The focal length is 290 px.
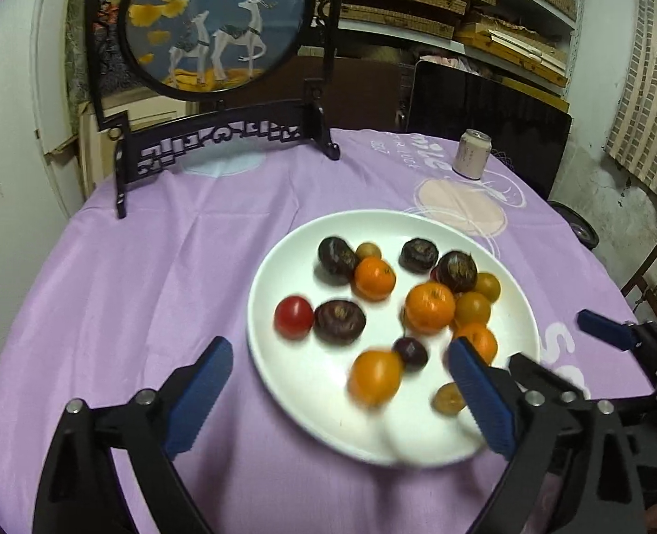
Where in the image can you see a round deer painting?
[214, 25]

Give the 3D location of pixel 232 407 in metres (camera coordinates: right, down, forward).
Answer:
(-0.069, 0.100, 0.178)

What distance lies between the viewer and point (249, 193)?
38.6cm

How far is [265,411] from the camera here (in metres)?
0.182

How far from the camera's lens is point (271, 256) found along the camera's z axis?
9.62 inches

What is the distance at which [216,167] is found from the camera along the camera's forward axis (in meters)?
0.439

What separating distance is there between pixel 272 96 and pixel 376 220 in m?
0.947

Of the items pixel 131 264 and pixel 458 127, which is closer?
pixel 131 264

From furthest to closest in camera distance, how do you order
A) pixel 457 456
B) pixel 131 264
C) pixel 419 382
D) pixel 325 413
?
1. pixel 131 264
2. pixel 419 382
3. pixel 325 413
4. pixel 457 456

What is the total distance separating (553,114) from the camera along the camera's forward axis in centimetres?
95.6

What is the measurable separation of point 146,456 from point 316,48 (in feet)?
4.159

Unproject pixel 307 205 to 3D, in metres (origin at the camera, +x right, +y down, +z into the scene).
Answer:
(-0.028, -0.081, 0.368)

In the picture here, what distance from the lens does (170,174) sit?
15.56 inches

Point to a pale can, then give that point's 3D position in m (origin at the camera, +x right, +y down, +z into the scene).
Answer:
(472, 154), at (0.270, -0.213, 0.460)

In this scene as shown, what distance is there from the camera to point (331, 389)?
0.638ft

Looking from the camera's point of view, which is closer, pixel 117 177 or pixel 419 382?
pixel 419 382

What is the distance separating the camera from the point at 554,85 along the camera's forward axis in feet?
3.055

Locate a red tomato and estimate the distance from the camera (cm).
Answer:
(294,316), 20.6 cm

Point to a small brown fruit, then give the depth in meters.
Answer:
[448,397], 0.175 meters

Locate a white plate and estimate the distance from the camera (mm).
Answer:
[520, 318], 226 mm

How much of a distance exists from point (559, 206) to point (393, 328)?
1526 mm

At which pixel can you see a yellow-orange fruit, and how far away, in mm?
(375, 376), 173 mm

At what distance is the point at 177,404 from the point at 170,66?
1.406 feet
